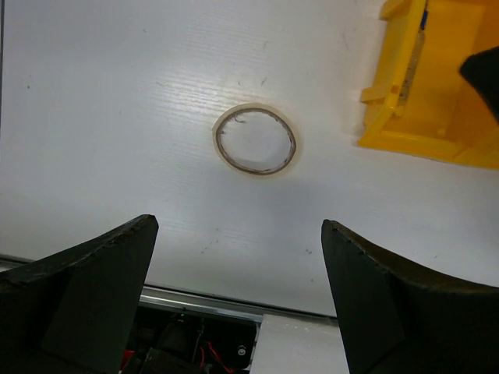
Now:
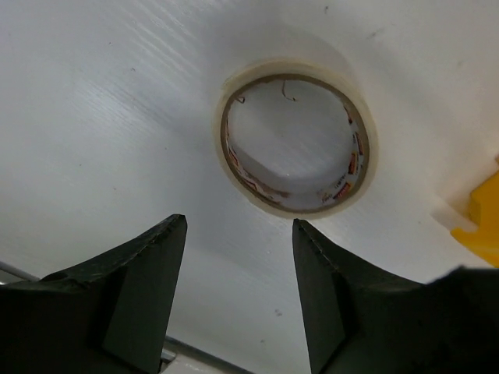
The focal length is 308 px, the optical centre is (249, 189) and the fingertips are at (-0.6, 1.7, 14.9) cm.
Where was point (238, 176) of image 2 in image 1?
[241, 169]
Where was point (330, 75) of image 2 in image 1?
[253, 104]
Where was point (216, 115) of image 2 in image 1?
[215, 146]
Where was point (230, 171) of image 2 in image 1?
[234, 167]
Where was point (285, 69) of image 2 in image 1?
[231, 110]
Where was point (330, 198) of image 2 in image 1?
[289, 159]
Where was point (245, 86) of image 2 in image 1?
[220, 126]
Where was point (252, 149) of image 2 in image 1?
[240, 154]
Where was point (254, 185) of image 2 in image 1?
[251, 170]
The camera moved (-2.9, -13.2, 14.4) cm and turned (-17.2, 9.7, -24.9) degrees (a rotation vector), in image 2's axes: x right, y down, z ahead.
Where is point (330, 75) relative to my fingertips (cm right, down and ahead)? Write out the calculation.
Match in image 1: (253, 104)
Lens distortion: small
Corrected for the turn = (253, 104) rotated by (17.2, -9.7, 24.9) degrees = (261, -6)
Disparity in y = -6 − 75 = -81 px
Pixels from centre = -6 − 189 = -195 px
Depth = (focal length × move down − pixels from centre × move ahead) / disparity = (308 × (-13.2) − (-195) × 14.4) / (-81) = (-4065.6 − (-2808)) / (-81) = -1257.6 / (-81) = 15.5 cm
Right of the camera ≈ 4.2 cm
Down from the camera ≈ -5.9 cm
Offset = (right, down, depth) − fingertips = (4.2, -5.9, 15.5) − (-0.6, 1.7, 14.9) = (4.8, -7.6, 0.6) cm
Between the fingers? no
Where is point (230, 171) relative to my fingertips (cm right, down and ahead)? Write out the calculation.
Match in image 1: (234, 167)
Lens distortion: small
Corrected for the turn = (234, 167) rotated by (17.2, -9.7, 24.9) degrees = (212, 54)
Disparity in y = 54 − 171 = -117 px
Pixels from centre = 54 − 189 = -135 px
Depth = (focal length × move down − pixels from centre × move ahead) / disparity = (308 × (-13.2) − (-135) × 14.4) / (-117) = (-4065.6 − (-1944)) / (-117) = -2121.6 / (-117) = 18.1 cm
Right of the camera = (x − centre x) × depth / focal length = (230 − 249) × 18.1 / 308 = -1.1 cm
Down from the camera = (y − centre y) × depth / focal length = (171 − 189) × 18.1 / 308 = -1.1 cm
Offset = (right, down, depth) − fingertips = (-1.1, -1.1, 18.1) − (-0.6, 1.7, 14.9) = (-0.5, -2.8, 3.2) cm
Between the fingers? no
